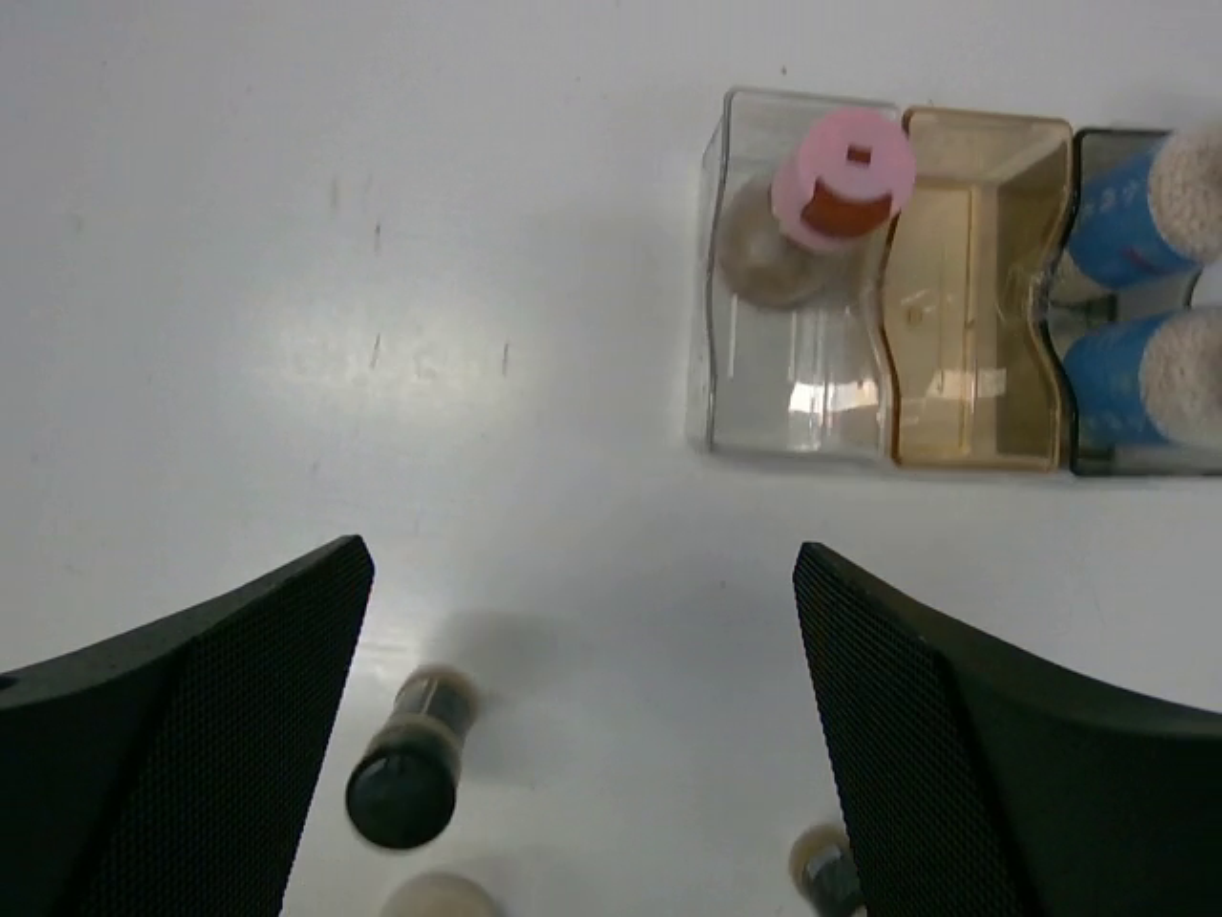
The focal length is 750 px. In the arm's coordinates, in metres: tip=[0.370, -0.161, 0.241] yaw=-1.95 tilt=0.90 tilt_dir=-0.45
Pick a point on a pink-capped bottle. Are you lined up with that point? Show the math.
Pink-capped bottle: pixel (841, 174)
Where the gripper would land if lowered straight down: (556, 503)
Error right in the picture ≈ 0.102 m
Error up in the picture ≈ 0.128 m
Picture right, in the arm's axes = (cos(yaw), sin(yaw)) = (cos(-1.95), sin(-1.95)) = (-0.370, -0.929)
Picture up, in the arm's axes = (-sin(yaw), cos(yaw)) = (0.929, -0.370)
Move = error right * picture right + error up * picture up = 0.102 * (-0.370, -0.929) + 0.128 * (0.929, -0.370) = (0.081, -0.142) m
Target = tip + move = (0.370, -0.161) + (0.081, -0.142) = (0.451, -0.303) m
Length of the move = sqrt(0.081^2 + (-0.142)^2) = 0.163 m
Lined up (within 0.02 m)? 0.163 >= 0.02, so no
